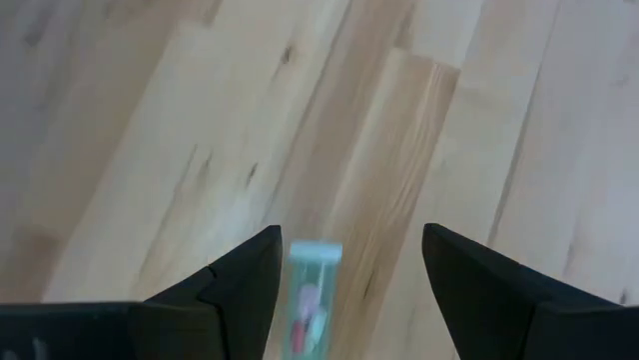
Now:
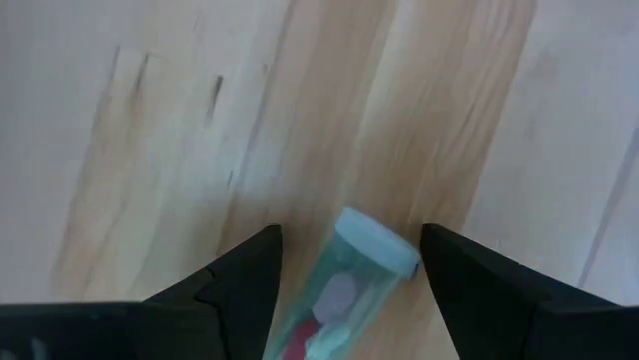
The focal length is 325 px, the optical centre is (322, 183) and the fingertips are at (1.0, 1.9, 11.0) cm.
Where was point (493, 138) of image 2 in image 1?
[415, 207]
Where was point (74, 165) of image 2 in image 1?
[159, 213]
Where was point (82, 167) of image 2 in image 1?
[163, 214]
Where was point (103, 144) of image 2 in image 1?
[179, 201]
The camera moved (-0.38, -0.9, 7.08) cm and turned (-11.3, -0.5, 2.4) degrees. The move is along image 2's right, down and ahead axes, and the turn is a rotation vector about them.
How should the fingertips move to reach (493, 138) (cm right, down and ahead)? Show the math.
Match in image 1: (415, 207)
Lens distortion: small
With the camera's turn undone = (415, 207) rotated by (11.3, 0.5, -2.4) degrees = (418, 139)
Disparity in x = 418 - 493 = -75 px
Pixels from centre = 418 - 322 = 96 px
Depth = (focal length × move right - pixels from centre × move ahead) / disparity = (325 × (-0.38) - 96 × 7.08) / (-75) = (-123.5 - 679.68) / (-75) = -803.18 / (-75) = 10.7 cm
Right of the camera = (x - centre x) × depth / focal length = (493 - 322) × 10.7 / 325 = 5.6 cm
Down from the camera = (y - centre y) × depth / focal length = (138 - 183) × 10.7 / 325 = -1.5 cm
From the fingertips = (right, down, depth) - fingertips = (5.6, -1.5, 10.7) - (1.0, 1.9, 11.0) = (4.6, -3.4, -0.3) cm
If I closed now, would that point be between the fingertips? no
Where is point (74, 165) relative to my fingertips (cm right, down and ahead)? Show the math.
Match in image 1: (159, 213)
Lens distortion: small
With the camera's turn undone = (159, 213) rotated by (11.3, 0.5, -2.4) degrees = (163, 155)
Disparity in x = 163 - 74 = 89 px
Pixels from centre = 163 - 322 = -159 px
Depth = (focal length × move right - pixels from centre × move ahead) / disparity = (325 × (-0.38) - (-159) × 7.08) / 89 = (-123.5 - (-1125.72)) / 89 = 1002.22 / 89 = 11.3 cm
Right of the camera ≈ -8.8 cm
Down from the camera ≈ -0.6 cm
From the fingertips = (right, down, depth) - fingertips = (-8.8, -0.6, 11.3) - (1.0, 1.9, 11.0) = (-9.8, -2.5, 0.3) cm
If I closed now, would that point be between the fingertips? no
